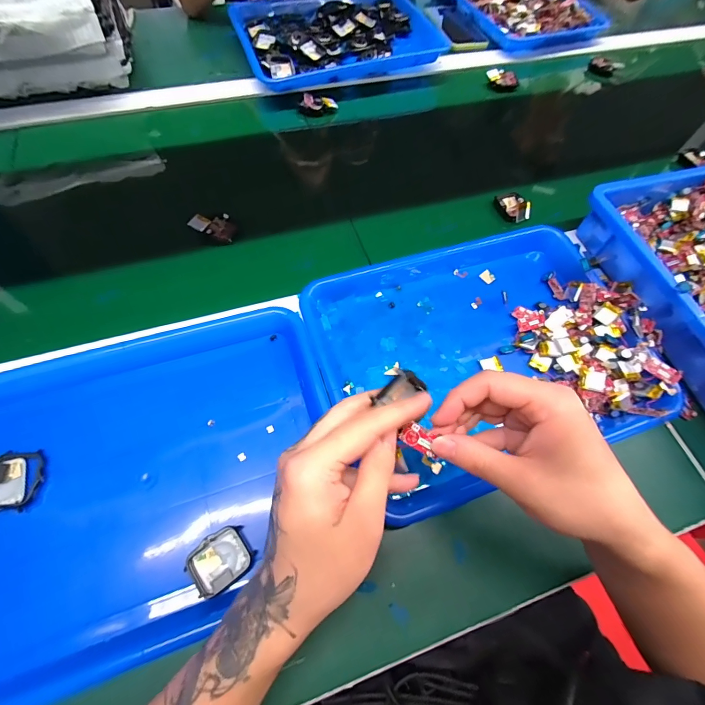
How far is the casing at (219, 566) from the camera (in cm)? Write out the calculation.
Endpoints: (191, 578), (247, 544)
Real span ≈ 5.1 cm
Apparent span = √((247 - 191)² + (578 - 544)²) = 66 px
Focal length ≈ 360 px
Distance from the camera = focal length · real span / apparent span = 360 · 5.1 / 66 = 27.8 cm
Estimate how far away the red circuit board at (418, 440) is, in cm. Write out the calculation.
Endpoints: (398, 436), (434, 455)
Real span ≈ 2.7 cm
Apparent span = √((434 - 398)² + (455 - 436)²) = 41 px
Distance from the camera = focal length · real span / apparent span = 360 · 2.7 / 41 = 23.7 cm
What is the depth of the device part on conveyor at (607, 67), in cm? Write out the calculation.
Endpoints: (590, 59), (621, 70)
Real span ≈ 6.0 cm
Apparent span = √((621 - 590)² + (70 - 59)²) = 33 px
Distance from the camera = focal length · real span / apparent span = 360 · 6.0 / 33 = 65.5 cm
